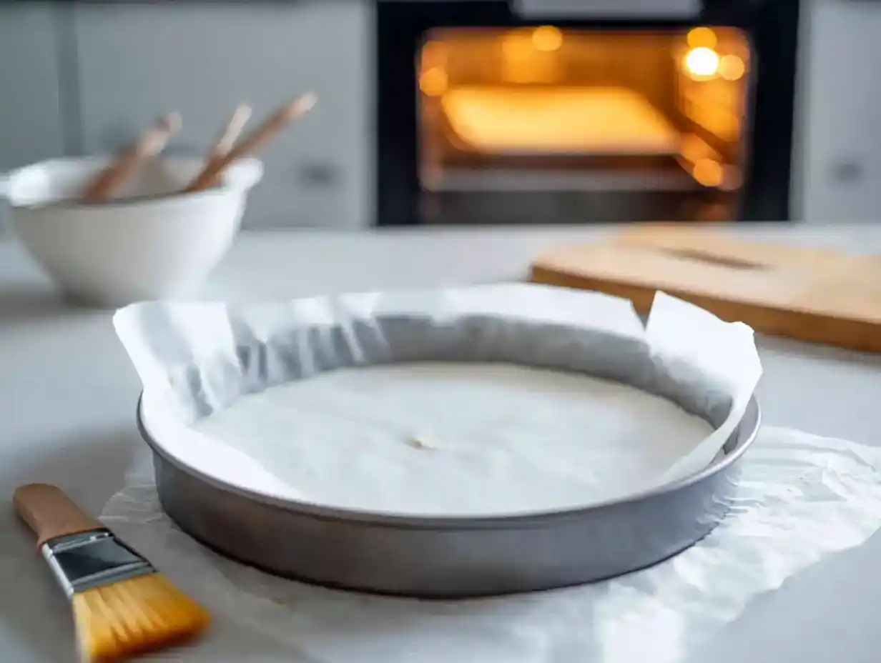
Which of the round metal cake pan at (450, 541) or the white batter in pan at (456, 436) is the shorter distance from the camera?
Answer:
round metal cake pan
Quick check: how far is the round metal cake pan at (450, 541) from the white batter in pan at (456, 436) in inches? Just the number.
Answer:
5.6
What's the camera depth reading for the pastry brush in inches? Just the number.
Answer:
24.8
